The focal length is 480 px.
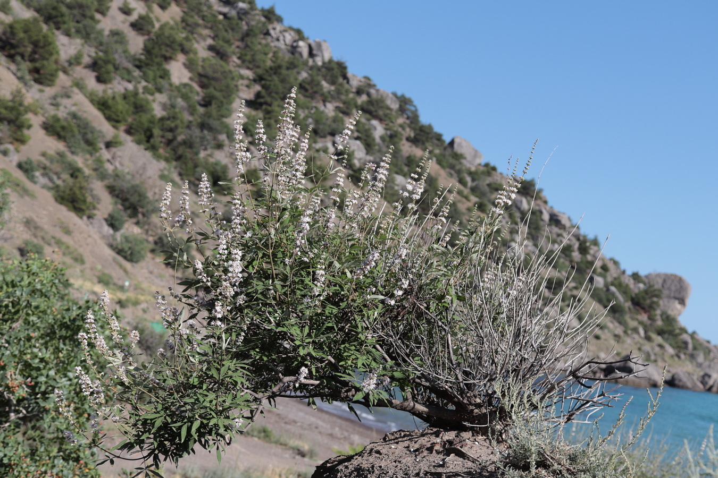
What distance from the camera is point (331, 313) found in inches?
126

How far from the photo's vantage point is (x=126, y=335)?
7.33m

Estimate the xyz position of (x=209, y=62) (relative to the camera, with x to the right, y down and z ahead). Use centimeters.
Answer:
(-1855, -2185, 5925)

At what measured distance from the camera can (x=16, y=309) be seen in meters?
5.46

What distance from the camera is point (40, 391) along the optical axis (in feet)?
18.0

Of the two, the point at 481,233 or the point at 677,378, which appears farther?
the point at 677,378

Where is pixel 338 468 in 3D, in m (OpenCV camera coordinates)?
(-0.16, 1.81, 3.77)

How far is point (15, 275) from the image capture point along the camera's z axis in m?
5.73

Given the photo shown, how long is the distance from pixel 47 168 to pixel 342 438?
28.0 m

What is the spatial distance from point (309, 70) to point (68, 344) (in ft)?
244

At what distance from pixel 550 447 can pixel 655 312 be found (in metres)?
81.7

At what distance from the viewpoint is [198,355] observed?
9.62 feet

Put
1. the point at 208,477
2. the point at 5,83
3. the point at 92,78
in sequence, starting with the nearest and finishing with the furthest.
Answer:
the point at 208,477
the point at 5,83
the point at 92,78

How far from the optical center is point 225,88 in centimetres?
5697

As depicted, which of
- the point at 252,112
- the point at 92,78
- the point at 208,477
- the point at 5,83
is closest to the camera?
the point at 208,477

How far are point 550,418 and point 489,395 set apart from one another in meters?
0.45

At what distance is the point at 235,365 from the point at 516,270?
2.15m

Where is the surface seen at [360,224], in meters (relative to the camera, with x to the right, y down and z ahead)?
(0.01, -0.11, 3.77)

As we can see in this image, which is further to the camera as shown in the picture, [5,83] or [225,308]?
[5,83]

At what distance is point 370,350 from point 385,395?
306 millimetres

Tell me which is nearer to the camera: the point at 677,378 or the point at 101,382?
the point at 101,382

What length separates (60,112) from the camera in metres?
38.5

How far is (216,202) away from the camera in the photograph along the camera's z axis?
338cm
